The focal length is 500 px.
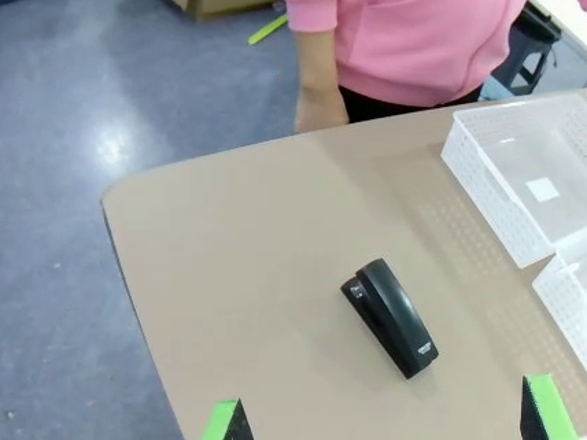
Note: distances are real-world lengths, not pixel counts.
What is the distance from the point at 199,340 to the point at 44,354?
3.439 feet

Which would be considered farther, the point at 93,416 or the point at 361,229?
the point at 93,416

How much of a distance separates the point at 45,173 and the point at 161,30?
932mm

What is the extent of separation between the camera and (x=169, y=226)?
1.717ft

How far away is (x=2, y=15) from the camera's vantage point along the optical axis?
214.4 centimetres

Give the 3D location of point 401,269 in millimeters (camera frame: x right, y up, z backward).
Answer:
(119, -54, -540)

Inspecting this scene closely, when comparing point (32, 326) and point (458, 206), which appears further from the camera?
point (32, 326)

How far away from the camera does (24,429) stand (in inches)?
44.26

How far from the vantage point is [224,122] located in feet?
6.17

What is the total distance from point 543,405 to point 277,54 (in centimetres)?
221.2

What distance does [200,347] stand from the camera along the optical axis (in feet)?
1.49

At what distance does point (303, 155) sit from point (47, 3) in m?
2.35

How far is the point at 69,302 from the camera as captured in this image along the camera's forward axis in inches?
53.78

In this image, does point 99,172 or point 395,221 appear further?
point 99,172

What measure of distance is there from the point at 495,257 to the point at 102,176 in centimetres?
142.7

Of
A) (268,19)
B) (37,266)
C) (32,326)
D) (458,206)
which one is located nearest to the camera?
(458,206)

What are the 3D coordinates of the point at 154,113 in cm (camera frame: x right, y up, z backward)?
(-54.3, 41.7, -185.9)

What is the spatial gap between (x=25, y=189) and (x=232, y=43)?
3.671 ft

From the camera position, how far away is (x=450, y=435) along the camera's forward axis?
0.44 meters

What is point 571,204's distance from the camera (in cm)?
65.3

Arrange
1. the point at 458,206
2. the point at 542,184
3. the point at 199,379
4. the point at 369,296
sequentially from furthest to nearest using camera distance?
the point at 542,184 > the point at 458,206 > the point at 369,296 > the point at 199,379

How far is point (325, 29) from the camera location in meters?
0.69

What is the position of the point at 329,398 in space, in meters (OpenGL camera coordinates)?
(0.032, -0.167, -0.445)
